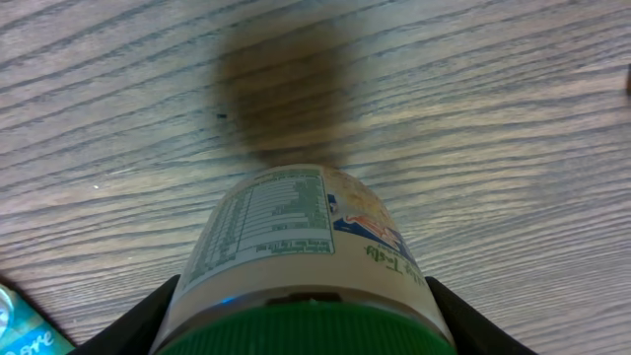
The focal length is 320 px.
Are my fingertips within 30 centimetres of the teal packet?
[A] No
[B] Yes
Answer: [B] Yes
